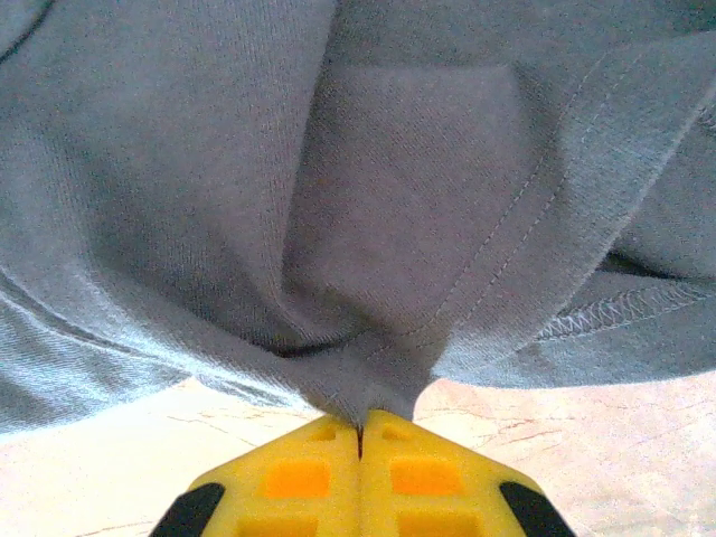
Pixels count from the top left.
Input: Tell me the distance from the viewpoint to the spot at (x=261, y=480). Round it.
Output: 7 centimeters
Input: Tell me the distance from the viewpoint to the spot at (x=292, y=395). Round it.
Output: 9 centimeters
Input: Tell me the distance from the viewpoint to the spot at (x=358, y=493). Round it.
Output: 6 centimeters
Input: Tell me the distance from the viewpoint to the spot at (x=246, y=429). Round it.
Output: 14 centimeters
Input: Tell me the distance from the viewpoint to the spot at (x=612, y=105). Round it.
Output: 8 centimeters
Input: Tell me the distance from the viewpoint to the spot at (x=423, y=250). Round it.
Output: 9 centimeters
